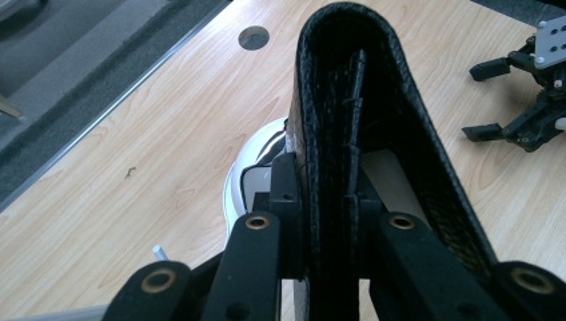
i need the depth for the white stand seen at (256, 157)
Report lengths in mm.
About 250mm.

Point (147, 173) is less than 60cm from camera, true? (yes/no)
Yes.

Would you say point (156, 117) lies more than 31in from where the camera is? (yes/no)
No.

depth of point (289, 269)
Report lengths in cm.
About 8.1cm.

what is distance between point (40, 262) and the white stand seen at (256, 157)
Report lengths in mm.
About 319mm.

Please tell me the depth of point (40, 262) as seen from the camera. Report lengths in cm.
About 35.1cm.

